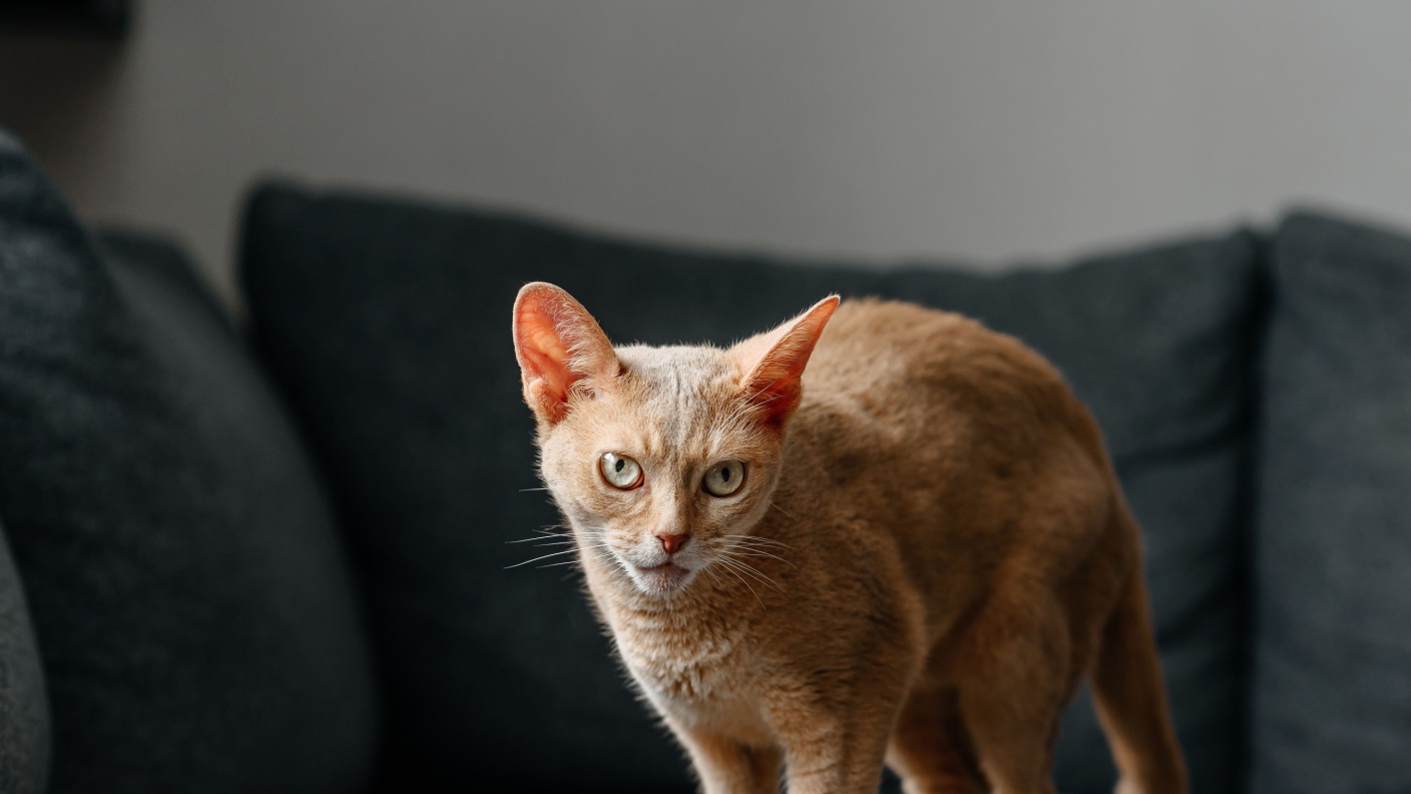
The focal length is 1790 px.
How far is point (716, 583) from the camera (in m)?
0.67
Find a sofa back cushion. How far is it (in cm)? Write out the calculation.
Pixel: (474, 481)
Edge pixels: (314, 441), (1240, 473)
Apparent size = sqrt((1240 - 314)^2 + (473 - 441)^2) = 927 px
True size ≈ 56.0 cm
Depth = focal length * true size / apparent size = 1790 * 56.0 / 927 = 108.1 cm
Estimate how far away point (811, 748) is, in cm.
68.4
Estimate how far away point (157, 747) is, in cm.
81.7
